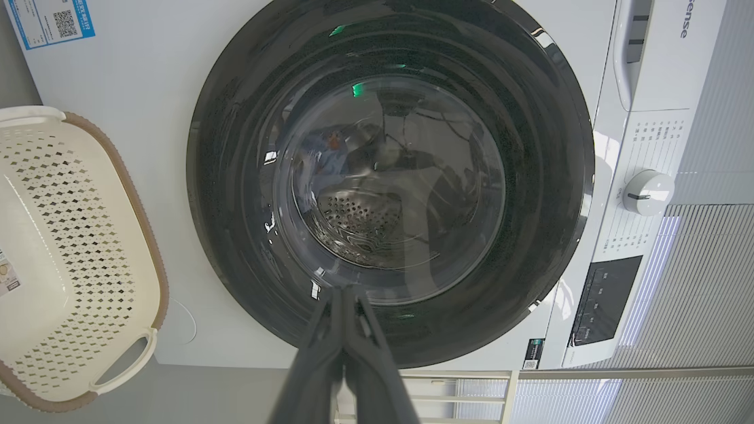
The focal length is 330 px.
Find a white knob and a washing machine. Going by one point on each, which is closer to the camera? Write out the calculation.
White knob: at (647, 196), depth ≈ 36.3 cm
Washing machine: at (378, 145), depth ≈ 40.3 cm
Depths: 36.3 < 40.3
Answer: white knob
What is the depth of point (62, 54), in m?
0.363
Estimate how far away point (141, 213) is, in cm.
41.9
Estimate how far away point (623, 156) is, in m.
0.357
